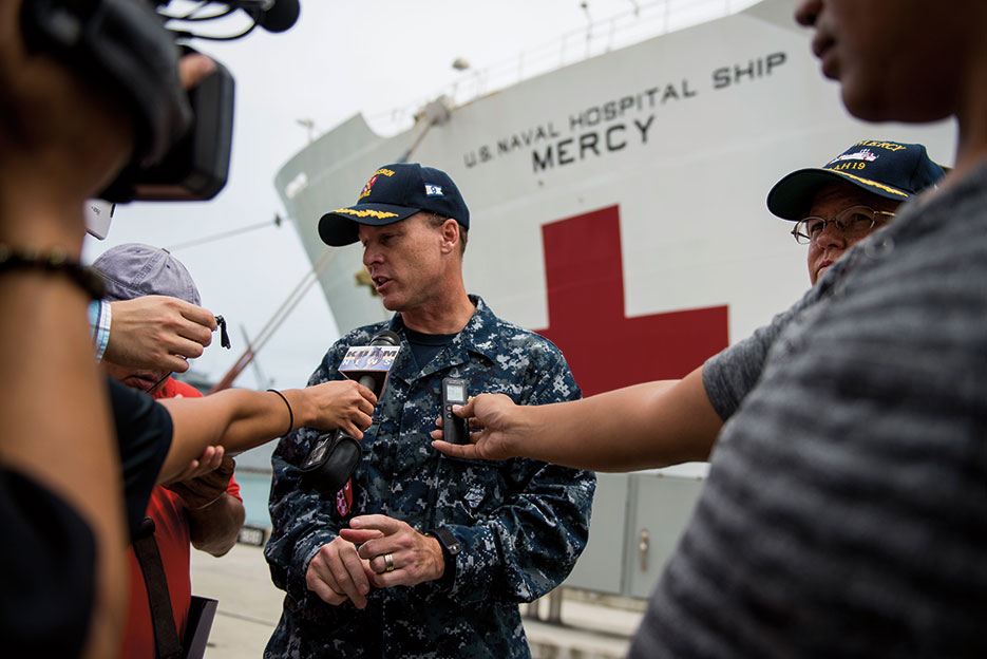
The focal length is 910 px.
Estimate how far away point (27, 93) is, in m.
0.58
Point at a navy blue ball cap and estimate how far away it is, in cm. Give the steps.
Pixel: (858, 171)
Edges: (767, 196), (934, 163)
Span in the image = √((934 - 767)² + (196 - 163)²) = 170 px
True span ≈ 24.1 cm
Distance = focal length · true span / span in the image = 910 · 24.1 / 170 = 129.0 cm
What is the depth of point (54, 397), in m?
0.58
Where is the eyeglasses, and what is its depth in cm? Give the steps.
Pixel: (842, 223)
Edges: (792, 233), (893, 213)
Span in the image = √((893 - 792)² + (233 - 213)²) = 103 px
True span ≈ 14.9 cm
Distance = focal length · true span / span in the image = 910 · 14.9 / 103 = 131.6 cm
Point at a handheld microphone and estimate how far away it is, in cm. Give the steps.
Pixel: (339, 444)
Edges: (316, 490), (387, 330)
Span in the image = √((387 - 316)² + (490 - 330)²) = 175 px
True span ≈ 22.9 cm
Distance = focal length · true span / span in the image = 910 · 22.9 / 175 = 119.1 cm
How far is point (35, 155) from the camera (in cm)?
59.0
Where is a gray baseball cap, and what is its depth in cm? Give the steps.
Pixel: (145, 274)
Edges: (93, 262), (197, 288)
Span in the image = √((197 - 93)² + (288 - 262)²) = 107 px
True span ≈ 16.1 cm
Distance = focal length · true span / span in the image = 910 · 16.1 / 107 = 136.9 cm
